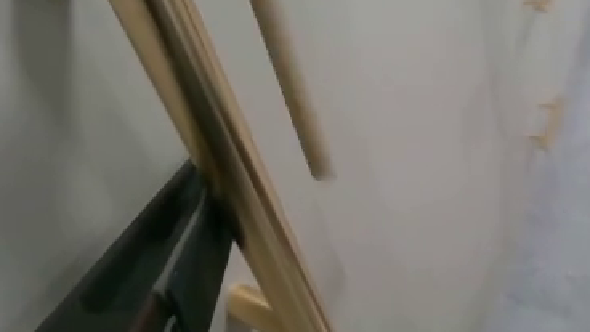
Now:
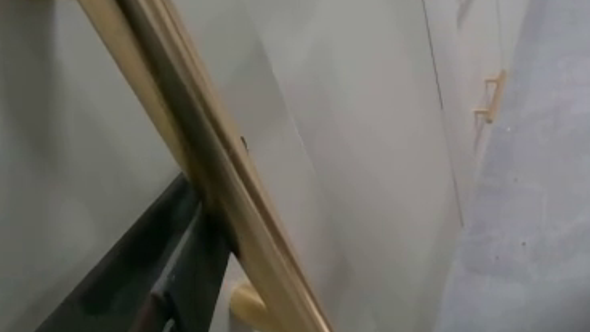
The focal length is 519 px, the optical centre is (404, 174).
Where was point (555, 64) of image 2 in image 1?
out of view
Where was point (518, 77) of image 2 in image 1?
[568, 102]
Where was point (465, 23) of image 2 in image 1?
[527, 45]
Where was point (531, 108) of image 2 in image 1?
[581, 134]
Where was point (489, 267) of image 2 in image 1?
[532, 298]
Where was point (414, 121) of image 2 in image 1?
[475, 145]
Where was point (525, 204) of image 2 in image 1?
[571, 235]
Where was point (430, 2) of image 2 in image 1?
[497, 23]
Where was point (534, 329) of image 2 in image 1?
out of view
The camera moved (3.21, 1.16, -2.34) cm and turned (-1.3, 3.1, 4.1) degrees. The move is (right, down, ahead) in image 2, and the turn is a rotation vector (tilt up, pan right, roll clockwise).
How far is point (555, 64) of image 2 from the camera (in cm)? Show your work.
Same point in image 1: out of view, so can't triangulate
Depth ≈ 131.9 cm
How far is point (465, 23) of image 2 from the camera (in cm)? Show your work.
Same point in image 1: (527, 45)
Lens distortion: small
Corrected for the turn = (527, 45) rotated by (1.3, -3.1, -4.1) degrees = (489, 26)
Disparity in x = 489 - 465 = 24 px
Pixels from centre = 489 - 404 = 85 px
Depth = (focal length · move right - pixels from centre · move ahead) / disparity = (519 · 3.21 - 85 · (-2.34)) / 24 = (1665.99 - (-198.9)) / 24 = 1864.89 / 24 = 77.7 cm
